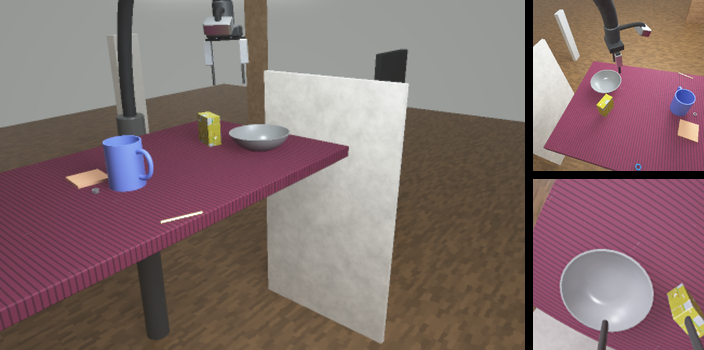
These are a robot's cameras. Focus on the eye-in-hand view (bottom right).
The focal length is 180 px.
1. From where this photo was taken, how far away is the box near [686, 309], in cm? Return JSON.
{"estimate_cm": 25}
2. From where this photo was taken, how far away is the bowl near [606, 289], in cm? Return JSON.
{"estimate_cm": 34}
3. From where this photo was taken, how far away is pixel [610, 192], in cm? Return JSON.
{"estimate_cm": 28}
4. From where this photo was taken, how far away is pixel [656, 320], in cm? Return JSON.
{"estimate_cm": 36}
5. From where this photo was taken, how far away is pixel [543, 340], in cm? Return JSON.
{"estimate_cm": 65}
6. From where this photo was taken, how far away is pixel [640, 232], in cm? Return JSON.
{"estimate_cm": 30}
